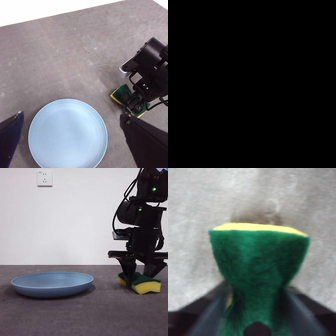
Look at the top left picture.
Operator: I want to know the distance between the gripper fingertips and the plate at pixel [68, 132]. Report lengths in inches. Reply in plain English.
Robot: 12.4 in in a straight line.
